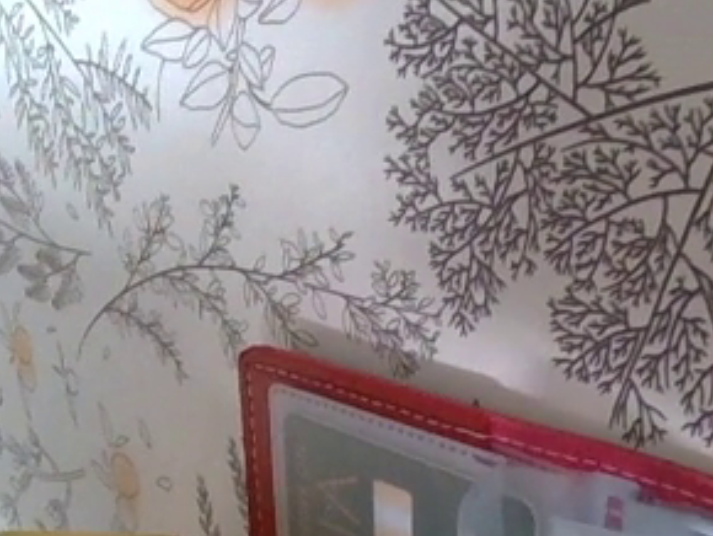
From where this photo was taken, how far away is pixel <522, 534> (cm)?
12.9 centimetres.
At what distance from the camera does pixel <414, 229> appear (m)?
0.147 metres.
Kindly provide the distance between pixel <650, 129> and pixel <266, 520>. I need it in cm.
11.0 centimetres.
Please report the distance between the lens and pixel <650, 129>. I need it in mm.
112 millimetres.
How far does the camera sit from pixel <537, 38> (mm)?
124 millimetres.
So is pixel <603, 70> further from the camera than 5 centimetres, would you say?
Yes.
